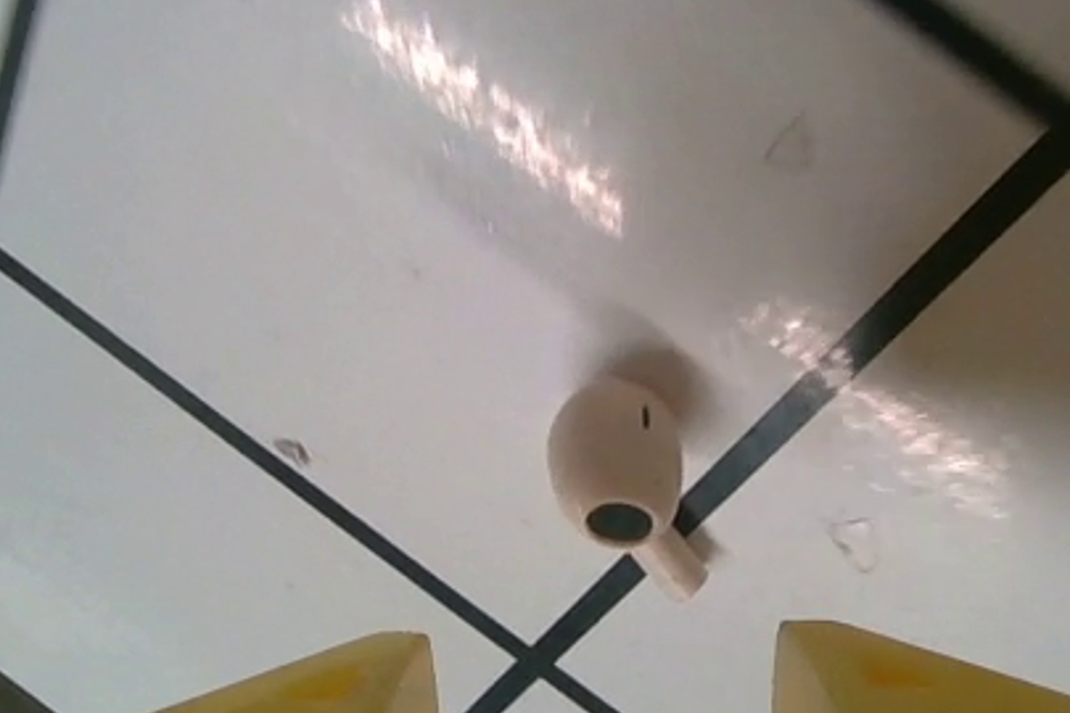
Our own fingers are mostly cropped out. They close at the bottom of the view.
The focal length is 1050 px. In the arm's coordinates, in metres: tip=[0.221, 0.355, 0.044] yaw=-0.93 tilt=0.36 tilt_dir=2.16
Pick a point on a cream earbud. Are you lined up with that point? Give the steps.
Cream earbud: pixel (619, 474)
Spot straight below the gripper: (665, 541)
Offset right in the image: about -0.005 m
Offset up in the image: about 0.007 m
Image right, in the arm's axes = (cos(yaw), sin(yaw)) = (cos(-0.93), sin(-0.93)) = (0.598, -0.802)
Image up, in the arm's axes = (-sin(yaw), cos(yaw)) = (0.802, 0.598)
Move = offset right * image right + offset up * image up = -0.005 * (0.598, -0.802) + 0.007 * (0.802, 0.598) = (0.003, 0.008) m
Target = tip + move = (0.221, 0.355) + (0.003, 0.008) = (0.224, 0.363) m
Distance to move = sqrt(0.003^2 + 0.008^2) = 0.009 m
Lined up (within 0.02 m)? 0.009 < 0.02, so yes
